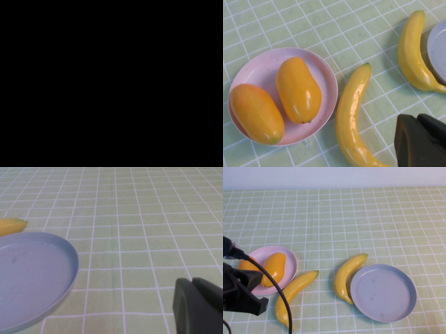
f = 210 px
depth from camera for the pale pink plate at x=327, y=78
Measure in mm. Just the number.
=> 387
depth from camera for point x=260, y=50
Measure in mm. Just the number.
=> 425
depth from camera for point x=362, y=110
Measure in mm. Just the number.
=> 359
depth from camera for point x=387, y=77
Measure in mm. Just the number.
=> 385
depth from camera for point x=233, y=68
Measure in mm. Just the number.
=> 409
